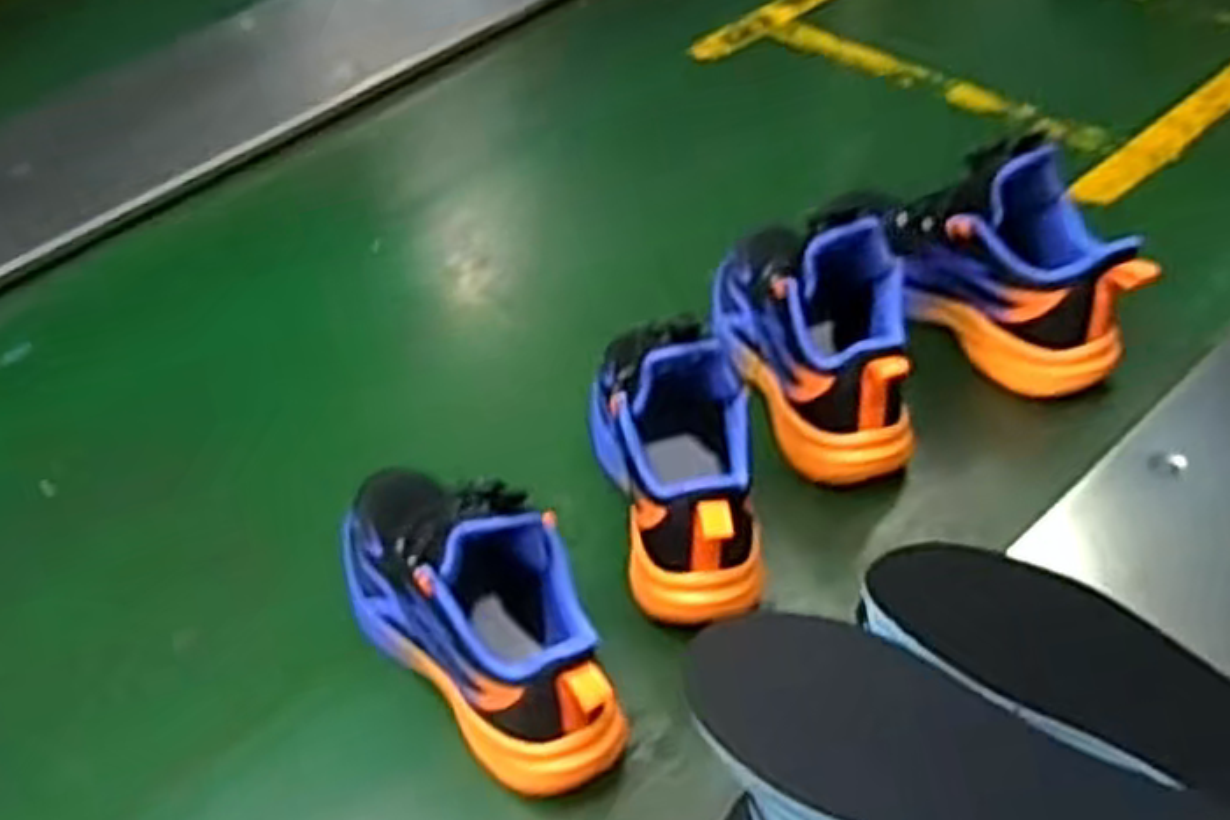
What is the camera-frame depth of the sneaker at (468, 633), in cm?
70.8
